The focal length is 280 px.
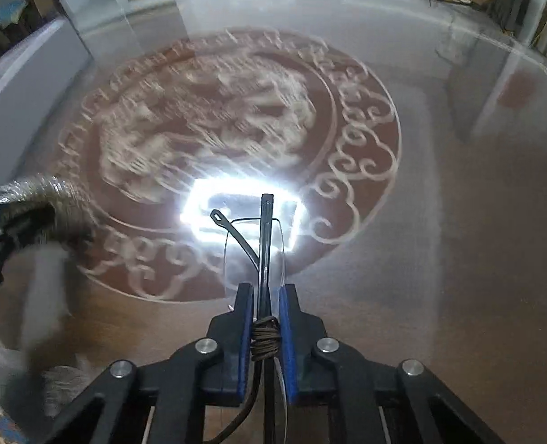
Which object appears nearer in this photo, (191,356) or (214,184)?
(191,356)

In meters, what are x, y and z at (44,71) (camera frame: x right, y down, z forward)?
(-0.364, -0.245, 0.282)

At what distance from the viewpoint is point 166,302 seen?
19.5cm

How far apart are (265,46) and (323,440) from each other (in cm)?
42.7

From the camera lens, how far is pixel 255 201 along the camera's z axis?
22.4 centimetres

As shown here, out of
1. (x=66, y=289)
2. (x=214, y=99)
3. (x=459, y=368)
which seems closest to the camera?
(x=459, y=368)

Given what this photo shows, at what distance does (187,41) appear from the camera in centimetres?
36.0

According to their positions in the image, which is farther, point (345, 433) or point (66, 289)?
point (66, 289)

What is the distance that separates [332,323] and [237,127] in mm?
197

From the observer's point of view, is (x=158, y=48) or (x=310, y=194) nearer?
(x=310, y=194)

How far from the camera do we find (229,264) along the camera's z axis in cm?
20.4

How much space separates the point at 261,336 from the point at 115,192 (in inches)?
8.60

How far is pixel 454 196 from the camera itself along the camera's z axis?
20.8 centimetres

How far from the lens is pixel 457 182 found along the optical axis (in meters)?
0.213

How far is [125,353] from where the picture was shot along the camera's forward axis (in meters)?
0.179

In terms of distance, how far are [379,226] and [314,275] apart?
64 millimetres

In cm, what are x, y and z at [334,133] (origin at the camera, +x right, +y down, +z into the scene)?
(5.8, -8.2, 24.6)

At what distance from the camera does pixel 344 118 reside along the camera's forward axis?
25.3cm

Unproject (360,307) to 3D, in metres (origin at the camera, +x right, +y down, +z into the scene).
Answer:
(0.061, 0.060, 0.181)

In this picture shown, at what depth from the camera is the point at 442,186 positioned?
214mm

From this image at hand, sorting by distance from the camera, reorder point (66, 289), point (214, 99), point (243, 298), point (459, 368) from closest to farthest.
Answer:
1. point (243, 298)
2. point (459, 368)
3. point (66, 289)
4. point (214, 99)

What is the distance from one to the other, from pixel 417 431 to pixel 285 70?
0.339 m

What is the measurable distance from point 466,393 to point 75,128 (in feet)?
1.595
